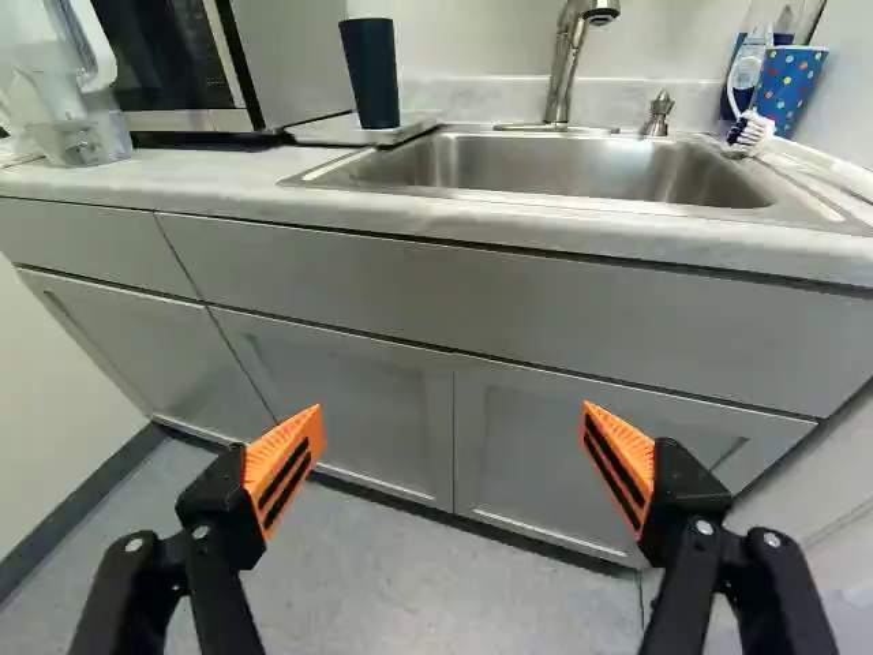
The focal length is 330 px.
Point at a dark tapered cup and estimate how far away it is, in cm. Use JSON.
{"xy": [371, 75], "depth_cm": 53.2}
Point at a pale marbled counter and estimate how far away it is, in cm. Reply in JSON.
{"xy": [246, 179], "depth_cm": 43.9}
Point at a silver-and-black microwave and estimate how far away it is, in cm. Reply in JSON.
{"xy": [293, 56], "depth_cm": 59.2}
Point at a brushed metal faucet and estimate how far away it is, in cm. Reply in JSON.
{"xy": [564, 62], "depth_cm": 59.2}
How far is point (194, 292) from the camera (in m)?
0.558
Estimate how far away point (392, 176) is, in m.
0.582
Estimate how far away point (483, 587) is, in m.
0.787
